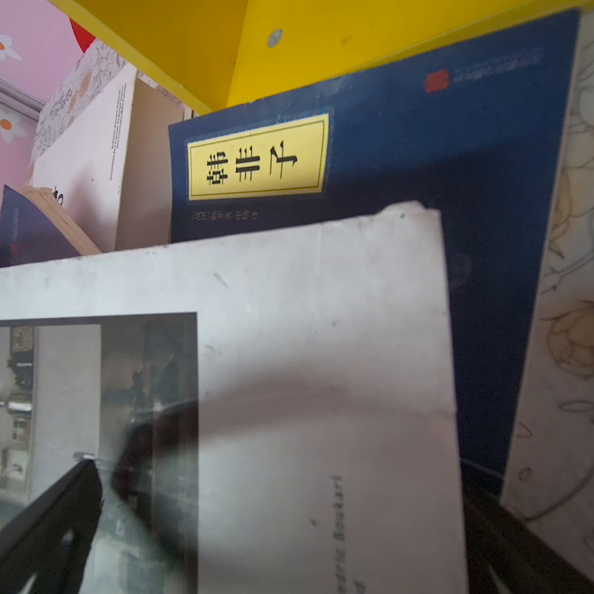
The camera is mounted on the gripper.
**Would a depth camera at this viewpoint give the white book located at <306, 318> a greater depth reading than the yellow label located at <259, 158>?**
No

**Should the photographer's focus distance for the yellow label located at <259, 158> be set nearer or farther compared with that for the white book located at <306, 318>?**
Farther

